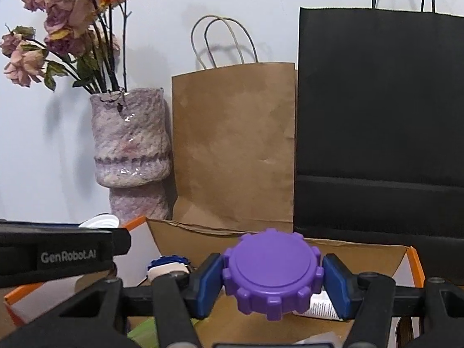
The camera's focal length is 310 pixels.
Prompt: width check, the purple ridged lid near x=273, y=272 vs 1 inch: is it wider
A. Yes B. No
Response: A

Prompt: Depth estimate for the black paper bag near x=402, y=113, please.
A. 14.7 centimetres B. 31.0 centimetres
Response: B

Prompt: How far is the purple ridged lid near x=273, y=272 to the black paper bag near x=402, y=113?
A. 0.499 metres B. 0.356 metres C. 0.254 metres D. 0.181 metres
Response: C

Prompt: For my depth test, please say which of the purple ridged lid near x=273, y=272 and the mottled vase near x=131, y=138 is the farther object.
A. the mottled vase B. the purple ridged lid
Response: A

